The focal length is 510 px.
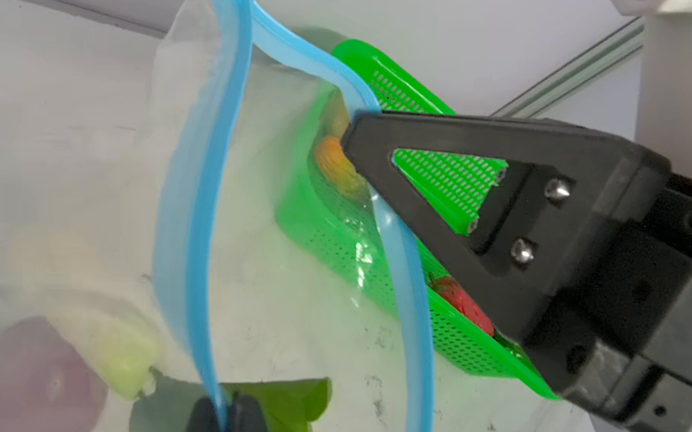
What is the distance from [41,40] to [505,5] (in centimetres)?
56.9

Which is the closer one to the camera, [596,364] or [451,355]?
[596,364]

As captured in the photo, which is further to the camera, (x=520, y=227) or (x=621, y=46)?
(x=621, y=46)

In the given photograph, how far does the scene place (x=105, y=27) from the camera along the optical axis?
49.9cm

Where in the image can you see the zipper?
[183,201]

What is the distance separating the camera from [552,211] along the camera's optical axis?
176 millimetres

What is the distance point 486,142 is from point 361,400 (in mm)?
414

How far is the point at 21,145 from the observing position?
1.313 feet

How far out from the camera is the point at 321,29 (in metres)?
0.647

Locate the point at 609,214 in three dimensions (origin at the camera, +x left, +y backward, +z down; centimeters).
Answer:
(-7.4, -17.4, -0.2)

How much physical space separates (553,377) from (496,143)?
64mm

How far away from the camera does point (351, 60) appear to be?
0.612 metres

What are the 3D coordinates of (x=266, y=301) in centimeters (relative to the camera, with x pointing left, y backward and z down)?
(8.2, -51.4, 7.5)

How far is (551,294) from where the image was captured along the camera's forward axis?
0.180 m

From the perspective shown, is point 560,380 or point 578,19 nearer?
point 560,380

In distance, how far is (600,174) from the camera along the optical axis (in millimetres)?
170

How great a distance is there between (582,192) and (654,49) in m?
0.063

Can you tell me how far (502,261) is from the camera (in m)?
0.185
